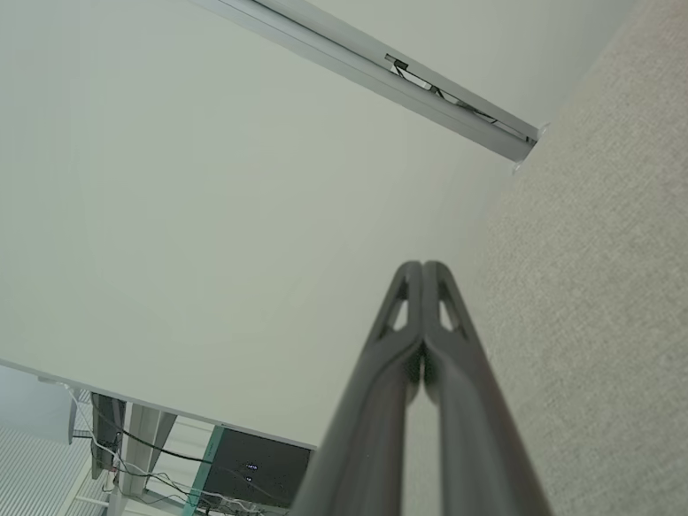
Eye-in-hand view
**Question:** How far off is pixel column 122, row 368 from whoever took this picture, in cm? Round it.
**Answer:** 115

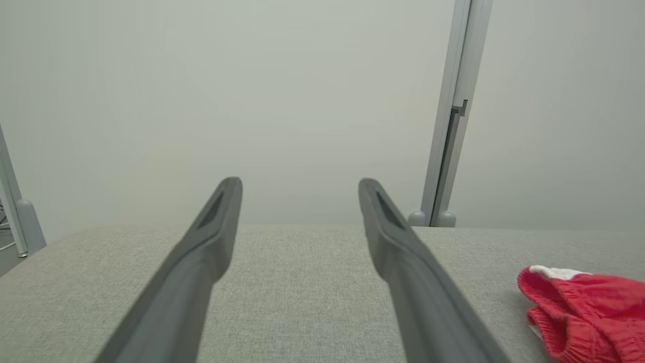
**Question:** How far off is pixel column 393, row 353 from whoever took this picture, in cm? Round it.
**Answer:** 25

